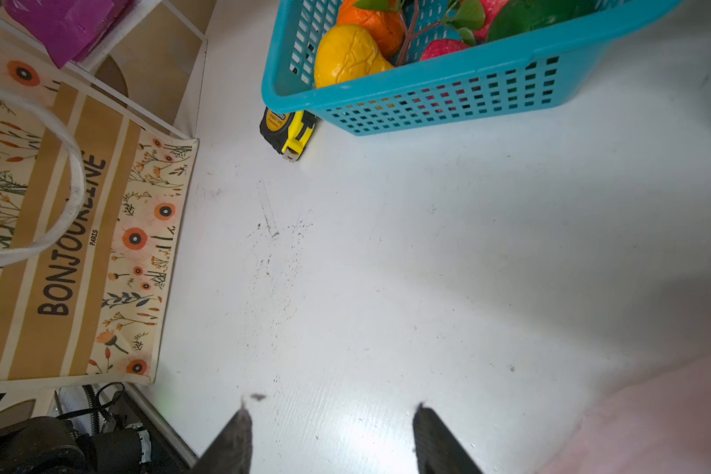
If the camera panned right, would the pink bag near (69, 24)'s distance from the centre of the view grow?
yes

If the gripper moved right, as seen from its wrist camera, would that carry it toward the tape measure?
no

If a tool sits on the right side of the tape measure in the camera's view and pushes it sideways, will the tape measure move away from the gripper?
yes

